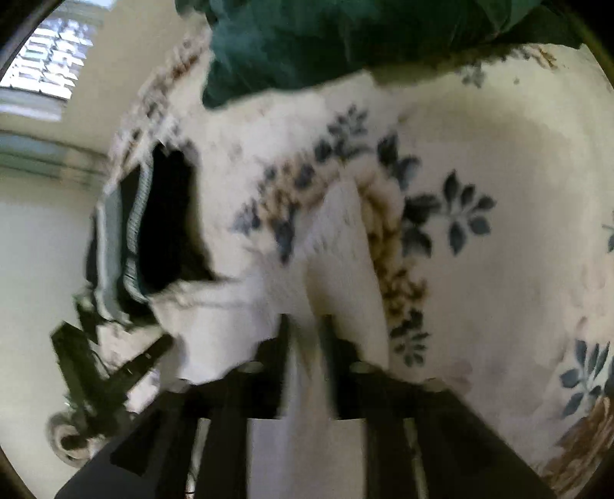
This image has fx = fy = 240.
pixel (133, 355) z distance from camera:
339mm.
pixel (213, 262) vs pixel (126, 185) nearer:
Pixel (213, 262).
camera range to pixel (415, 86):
145mm.
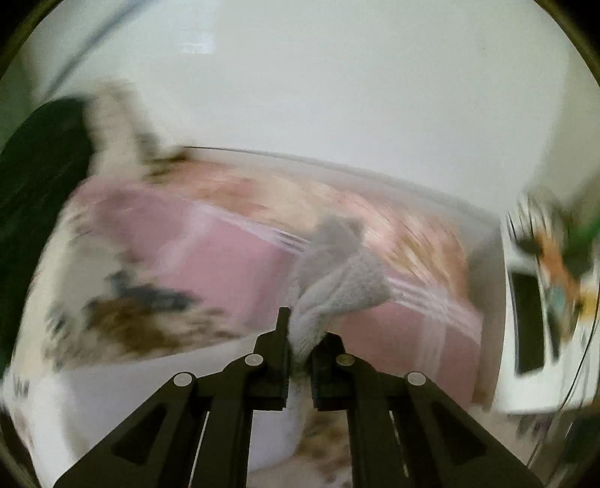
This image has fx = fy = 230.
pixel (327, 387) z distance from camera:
64mm.
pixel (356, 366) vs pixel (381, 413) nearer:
Pixel (381, 413).
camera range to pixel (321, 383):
66mm.
